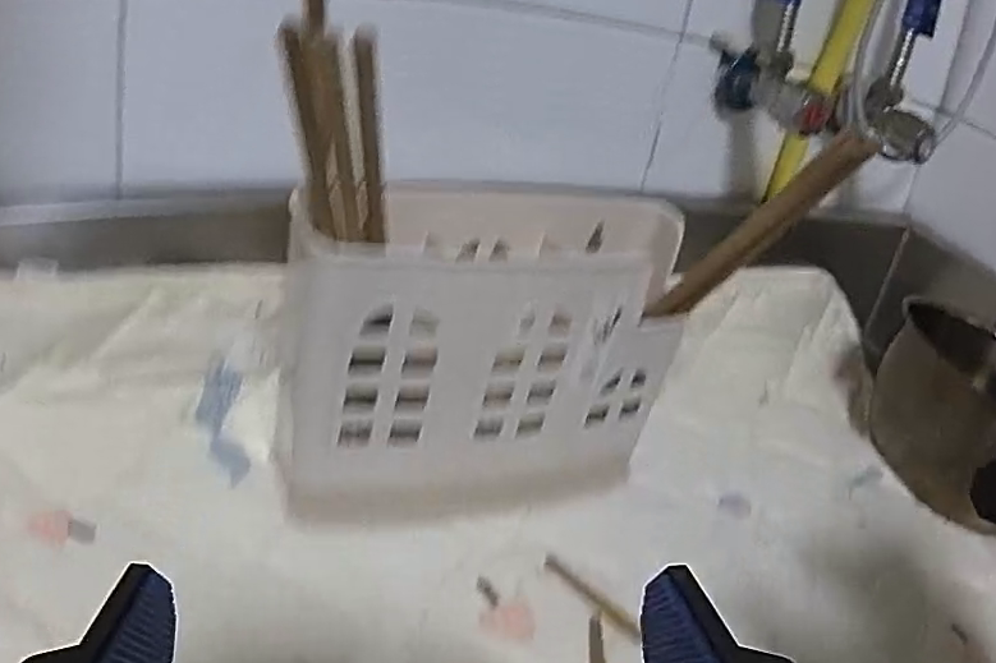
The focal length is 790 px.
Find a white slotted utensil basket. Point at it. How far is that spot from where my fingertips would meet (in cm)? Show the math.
Where the fingertips would meet: at (406, 579), depth ≈ 13.1 cm
White slotted utensil basket: at (467, 358), depth ≈ 32.9 cm
Ahead = object depth − fingertip depth = 32.9 − 13.1 = 19.8 cm
Right of the fingertips ≈ 2.5 cm
Down from the fingertips ≈ -4.1 cm
Total distance = √(ahead² + right² + down²) = √(19.8² + 2.5² + (-4.1)²) = 20.4 cm
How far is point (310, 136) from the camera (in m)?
0.242
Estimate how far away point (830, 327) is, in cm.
57.7
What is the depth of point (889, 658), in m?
0.327
